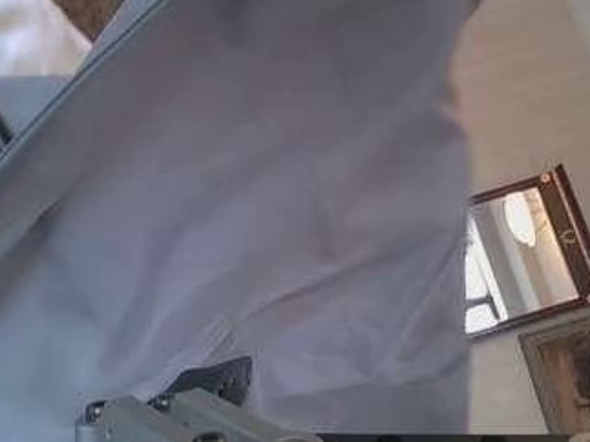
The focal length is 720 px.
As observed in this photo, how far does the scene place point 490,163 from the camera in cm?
364.8

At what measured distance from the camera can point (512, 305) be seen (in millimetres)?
3456

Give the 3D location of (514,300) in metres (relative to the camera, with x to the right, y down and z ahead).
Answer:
(1.091, 0.397, 3.461)

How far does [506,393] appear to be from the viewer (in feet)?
11.129

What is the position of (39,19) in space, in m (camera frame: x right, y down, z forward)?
(-0.283, -0.227, 0.835)

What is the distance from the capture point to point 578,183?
3580 mm

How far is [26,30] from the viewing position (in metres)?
0.795

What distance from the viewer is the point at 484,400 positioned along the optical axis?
3341mm

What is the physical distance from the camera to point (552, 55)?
378.1 centimetres

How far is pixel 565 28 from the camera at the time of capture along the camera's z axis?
12.487ft

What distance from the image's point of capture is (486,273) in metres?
3.500
